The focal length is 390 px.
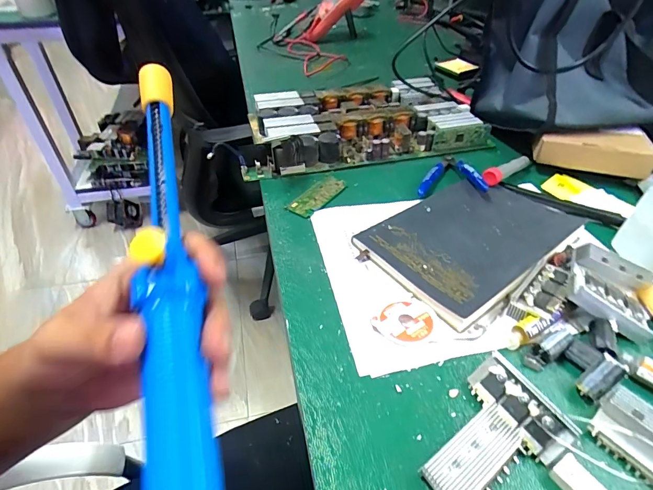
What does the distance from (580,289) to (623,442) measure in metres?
0.117

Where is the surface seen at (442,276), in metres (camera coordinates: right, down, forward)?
(0.108, 0.029, 0.363)

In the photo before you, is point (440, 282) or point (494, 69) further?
point (494, 69)

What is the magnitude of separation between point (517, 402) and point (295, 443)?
0.296 metres

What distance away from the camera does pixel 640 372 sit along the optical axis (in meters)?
0.293

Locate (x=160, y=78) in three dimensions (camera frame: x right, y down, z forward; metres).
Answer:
(-0.110, -0.110, 0.257)

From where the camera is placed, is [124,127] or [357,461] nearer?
[357,461]

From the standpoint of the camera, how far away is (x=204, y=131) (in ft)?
2.952

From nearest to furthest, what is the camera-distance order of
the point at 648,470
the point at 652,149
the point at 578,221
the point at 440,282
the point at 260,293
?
1. the point at 648,470
2. the point at 440,282
3. the point at 578,221
4. the point at 652,149
5. the point at 260,293

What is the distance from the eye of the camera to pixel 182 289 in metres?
0.182

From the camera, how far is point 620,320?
0.323 meters

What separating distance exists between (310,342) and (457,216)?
224 mm

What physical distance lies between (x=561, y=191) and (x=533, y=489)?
366mm

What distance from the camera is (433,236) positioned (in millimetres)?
405

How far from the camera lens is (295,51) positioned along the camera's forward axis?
3.111 ft

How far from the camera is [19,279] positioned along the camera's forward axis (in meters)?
1.464

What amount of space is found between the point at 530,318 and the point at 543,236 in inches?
4.42

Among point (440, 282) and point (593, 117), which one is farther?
point (593, 117)

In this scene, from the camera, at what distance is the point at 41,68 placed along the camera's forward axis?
4.545ft

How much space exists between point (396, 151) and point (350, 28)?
0.696 m

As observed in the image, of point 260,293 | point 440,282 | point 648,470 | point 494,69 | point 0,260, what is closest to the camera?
point 648,470

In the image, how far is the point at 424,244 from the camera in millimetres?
396

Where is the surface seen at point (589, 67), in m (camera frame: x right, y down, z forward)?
(0.353, -0.238, 0.522)
